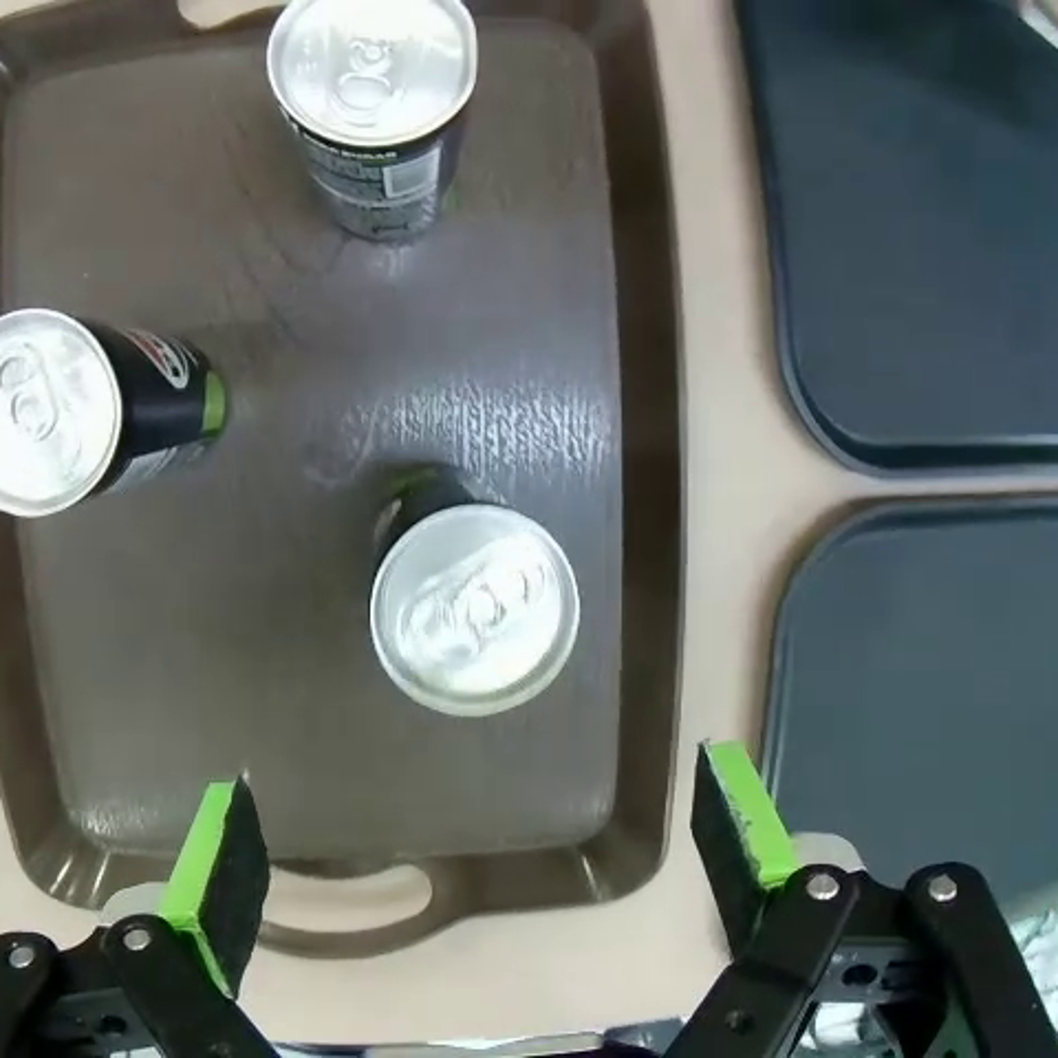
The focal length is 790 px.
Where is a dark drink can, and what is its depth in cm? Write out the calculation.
Pixel: (477, 607)
Endpoints: (407, 692), (521, 514)
Size in the image = √((521 - 407)² + (692 - 514)²) = 211 px
Real size ≈ 5.2 cm
Distance = focal length · real size / size in the image = 790 · 5.2 / 211 = 19.5 cm
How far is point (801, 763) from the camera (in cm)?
34.2
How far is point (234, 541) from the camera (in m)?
0.31
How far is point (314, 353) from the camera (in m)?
0.29
